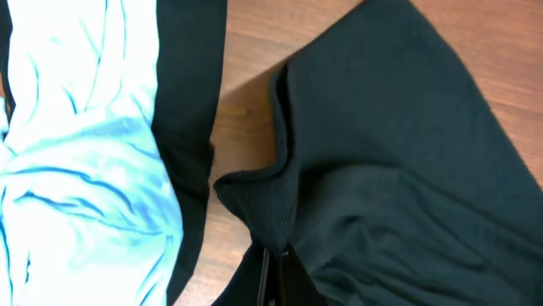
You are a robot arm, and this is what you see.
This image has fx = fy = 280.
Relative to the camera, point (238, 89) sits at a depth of 0.339 m.
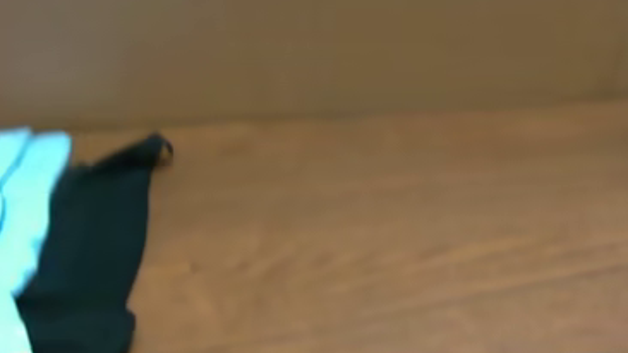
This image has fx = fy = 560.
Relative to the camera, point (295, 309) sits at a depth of 0.354 m.
